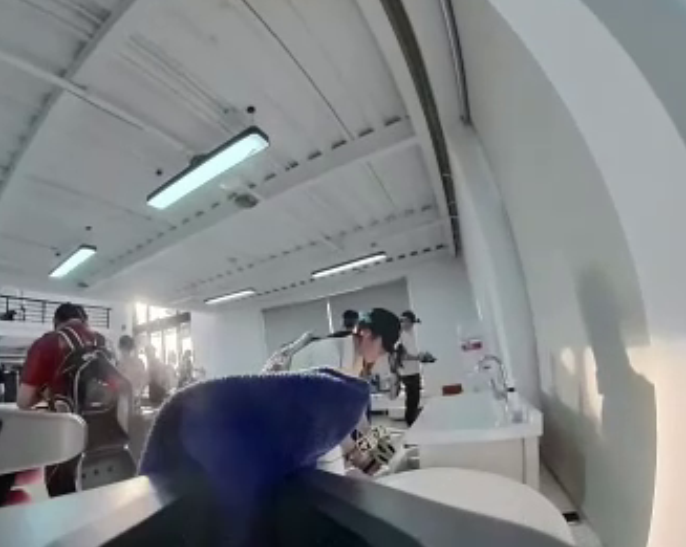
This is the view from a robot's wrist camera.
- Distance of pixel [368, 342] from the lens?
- 156 centimetres
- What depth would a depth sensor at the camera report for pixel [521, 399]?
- 125 centimetres
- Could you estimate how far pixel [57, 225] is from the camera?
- 243 centimetres
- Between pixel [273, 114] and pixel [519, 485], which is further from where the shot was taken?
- pixel [273, 114]
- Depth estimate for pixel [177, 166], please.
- 235 centimetres
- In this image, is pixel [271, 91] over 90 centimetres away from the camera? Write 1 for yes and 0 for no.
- 1
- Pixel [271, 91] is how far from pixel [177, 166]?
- 102 centimetres
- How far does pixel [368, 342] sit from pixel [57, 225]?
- 326 centimetres
